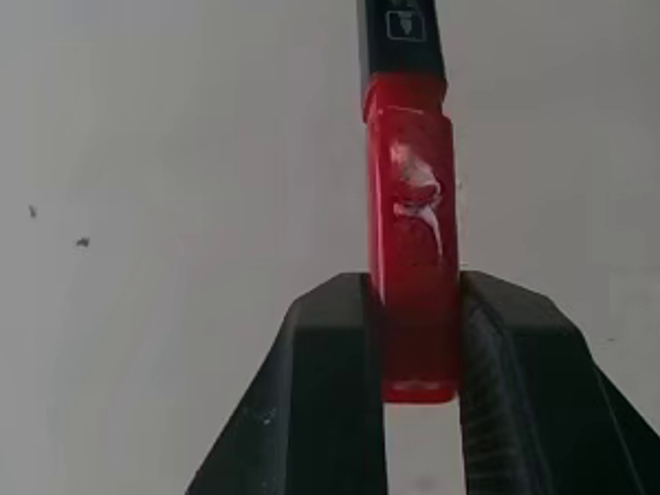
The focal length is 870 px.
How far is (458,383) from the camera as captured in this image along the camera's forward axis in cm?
9.3

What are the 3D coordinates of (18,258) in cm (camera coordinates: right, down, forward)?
(-6.9, 0.2, 19.2)

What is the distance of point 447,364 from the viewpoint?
0.09m

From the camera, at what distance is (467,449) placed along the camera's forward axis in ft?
0.30

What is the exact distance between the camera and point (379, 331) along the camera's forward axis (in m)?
0.09

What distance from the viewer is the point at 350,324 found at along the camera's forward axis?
0.261ft

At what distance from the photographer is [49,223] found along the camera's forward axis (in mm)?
195

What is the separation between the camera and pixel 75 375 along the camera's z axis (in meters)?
0.17

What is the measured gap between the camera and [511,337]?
0.08 meters

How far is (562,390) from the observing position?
7.2 centimetres
